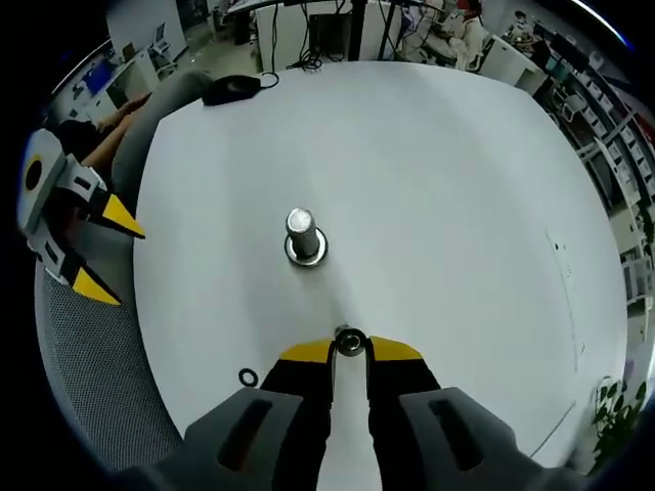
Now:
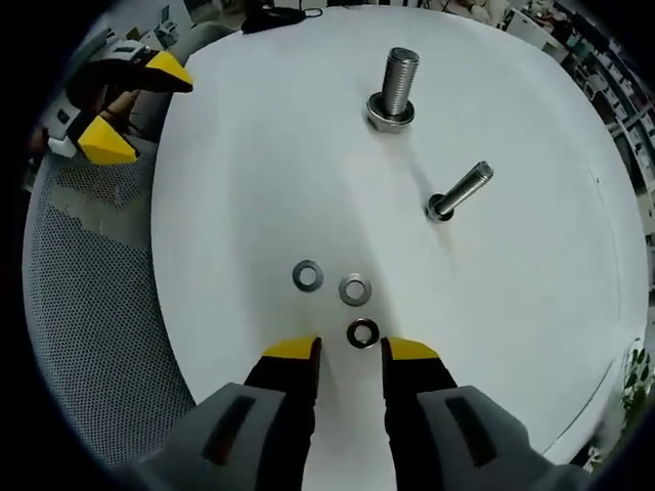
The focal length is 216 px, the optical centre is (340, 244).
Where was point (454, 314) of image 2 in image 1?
[353, 411]
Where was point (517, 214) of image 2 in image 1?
[428, 331]
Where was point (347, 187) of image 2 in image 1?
[269, 322]
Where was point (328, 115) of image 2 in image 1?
[257, 247]
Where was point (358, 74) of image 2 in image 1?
[290, 188]
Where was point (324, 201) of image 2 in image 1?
[254, 331]
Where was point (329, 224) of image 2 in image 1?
[257, 349]
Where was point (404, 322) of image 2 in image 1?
hidden
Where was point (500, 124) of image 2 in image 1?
[435, 228]
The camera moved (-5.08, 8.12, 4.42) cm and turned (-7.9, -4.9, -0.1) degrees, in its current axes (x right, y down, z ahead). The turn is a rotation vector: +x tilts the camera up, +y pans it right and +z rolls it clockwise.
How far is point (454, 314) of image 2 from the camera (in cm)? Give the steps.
In image 1: (353, 411)
Lens distortion: too large to triangulate
Depth: about 12.3 cm
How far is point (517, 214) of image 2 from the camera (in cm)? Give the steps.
In image 1: (428, 331)
Lens distortion: too large to triangulate
Depth: about 13.4 cm
